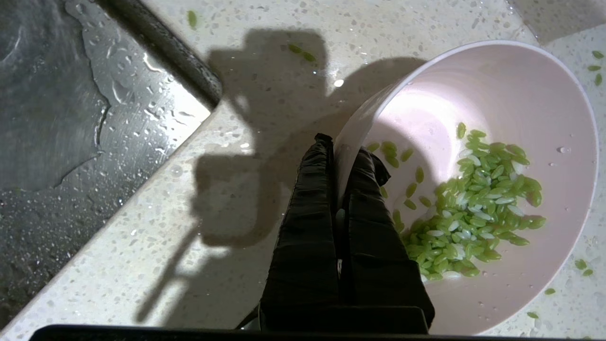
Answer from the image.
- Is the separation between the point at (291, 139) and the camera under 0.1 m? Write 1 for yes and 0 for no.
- 0
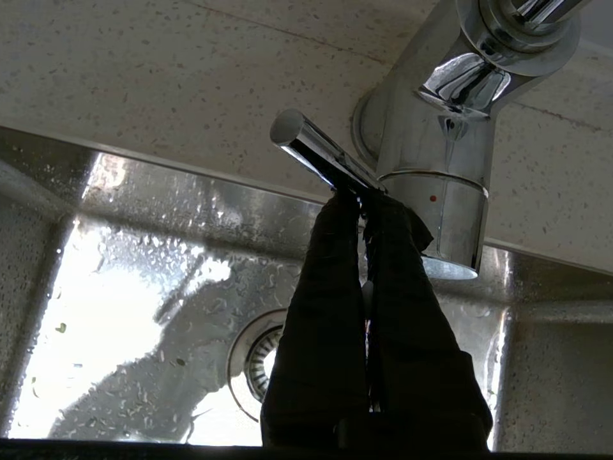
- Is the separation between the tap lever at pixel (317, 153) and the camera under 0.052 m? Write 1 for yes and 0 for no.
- 0
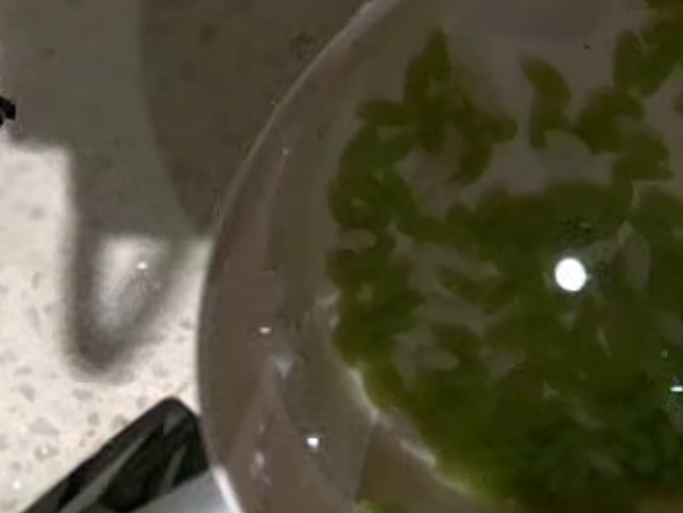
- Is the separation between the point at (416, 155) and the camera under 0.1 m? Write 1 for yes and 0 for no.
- 0
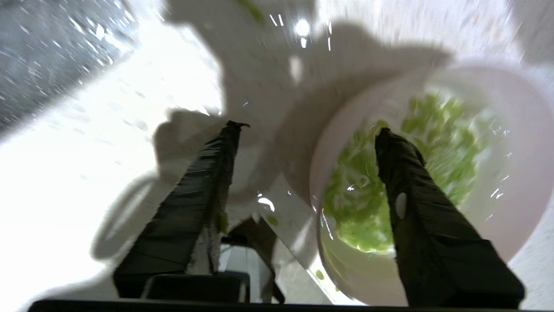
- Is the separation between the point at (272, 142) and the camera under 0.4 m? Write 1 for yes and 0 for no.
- 1
